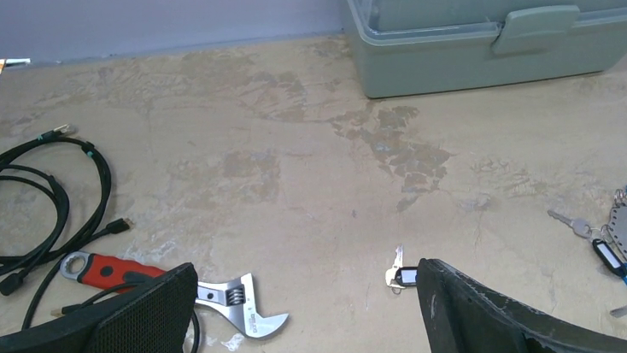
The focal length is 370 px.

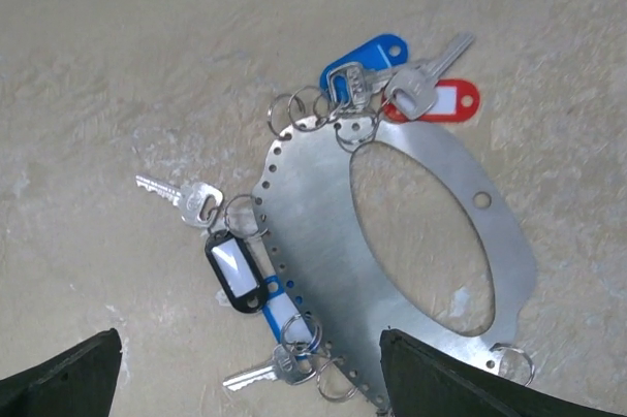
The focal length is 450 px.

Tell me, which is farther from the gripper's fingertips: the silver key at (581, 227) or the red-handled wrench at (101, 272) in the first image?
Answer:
the silver key
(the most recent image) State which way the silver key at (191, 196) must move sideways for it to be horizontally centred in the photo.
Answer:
right
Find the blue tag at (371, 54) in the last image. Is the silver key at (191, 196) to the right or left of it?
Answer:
left
